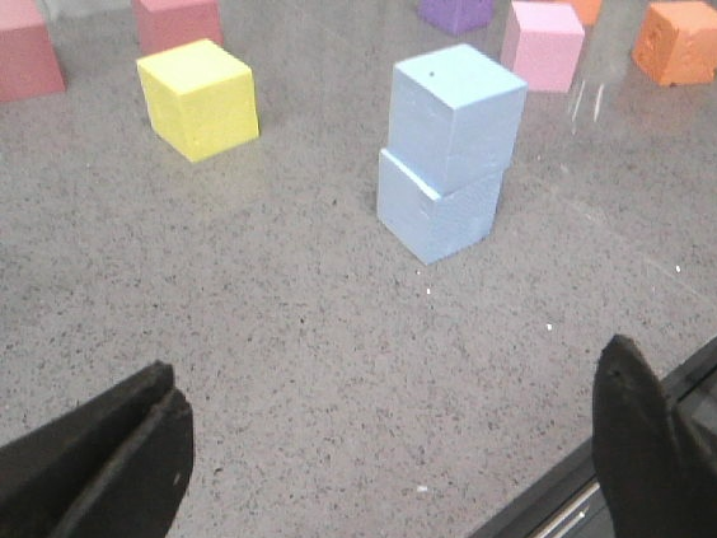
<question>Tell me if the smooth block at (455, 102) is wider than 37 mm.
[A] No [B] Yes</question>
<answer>B</answer>
